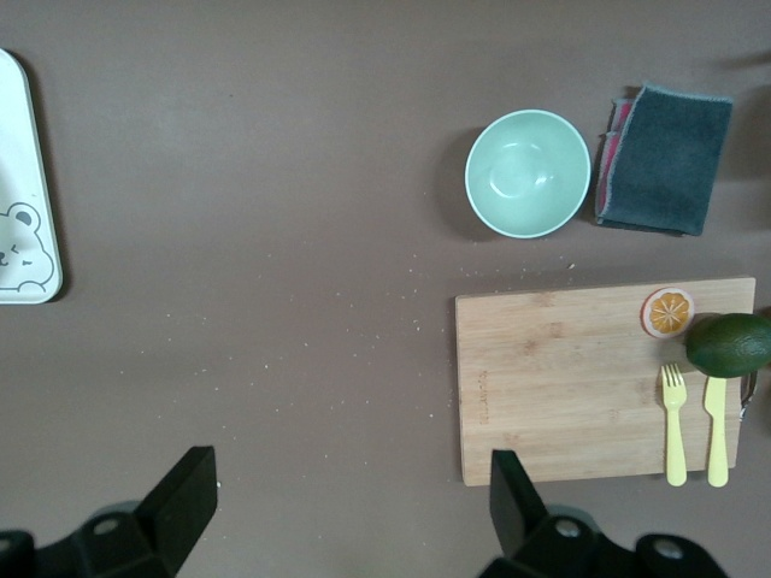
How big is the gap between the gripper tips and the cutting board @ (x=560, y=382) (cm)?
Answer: 42.5 cm.
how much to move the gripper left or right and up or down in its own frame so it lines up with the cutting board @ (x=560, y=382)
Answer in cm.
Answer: 21.1 cm to the right / 8.7 cm down.
